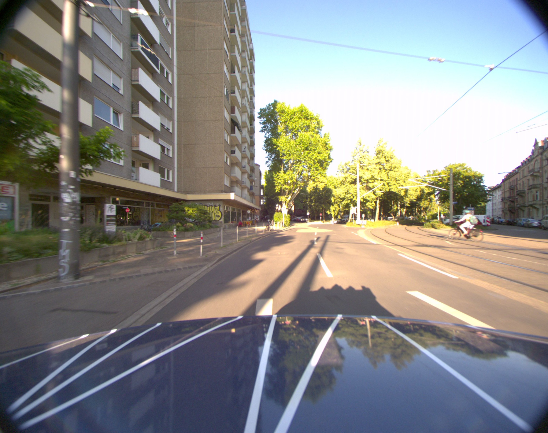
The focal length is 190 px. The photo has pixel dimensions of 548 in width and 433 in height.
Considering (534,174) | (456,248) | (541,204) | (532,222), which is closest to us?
(456,248)

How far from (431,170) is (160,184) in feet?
163

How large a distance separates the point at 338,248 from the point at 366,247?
139 centimetres

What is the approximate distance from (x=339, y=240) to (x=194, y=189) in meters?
17.4

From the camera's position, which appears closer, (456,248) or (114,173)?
(456,248)

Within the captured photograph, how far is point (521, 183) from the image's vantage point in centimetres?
5569

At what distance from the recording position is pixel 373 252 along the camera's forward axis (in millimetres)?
8498

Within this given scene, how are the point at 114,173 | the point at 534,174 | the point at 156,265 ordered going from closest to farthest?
the point at 156,265, the point at 114,173, the point at 534,174

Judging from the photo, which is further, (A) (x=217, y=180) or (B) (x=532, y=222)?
(B) (x=532, y=222)

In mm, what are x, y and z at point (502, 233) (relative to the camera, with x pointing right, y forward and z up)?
(21204, 17988, -1415)

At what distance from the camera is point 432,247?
978 cm

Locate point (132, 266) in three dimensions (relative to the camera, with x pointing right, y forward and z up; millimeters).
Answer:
(-4602, 6194, -1539)

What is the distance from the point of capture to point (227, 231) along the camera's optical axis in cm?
2013

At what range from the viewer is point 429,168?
4042 cm

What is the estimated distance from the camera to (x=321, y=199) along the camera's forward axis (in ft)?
189

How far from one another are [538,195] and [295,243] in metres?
69.2

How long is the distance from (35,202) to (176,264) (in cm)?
1295

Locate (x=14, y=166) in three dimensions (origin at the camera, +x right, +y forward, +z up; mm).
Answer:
(-6876, 5074, 1367)

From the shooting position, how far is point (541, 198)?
43575mm

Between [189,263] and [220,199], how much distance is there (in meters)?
15.9

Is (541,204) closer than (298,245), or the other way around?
(298,245)

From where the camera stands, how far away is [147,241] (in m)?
8.35

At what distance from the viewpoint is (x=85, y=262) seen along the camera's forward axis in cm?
563
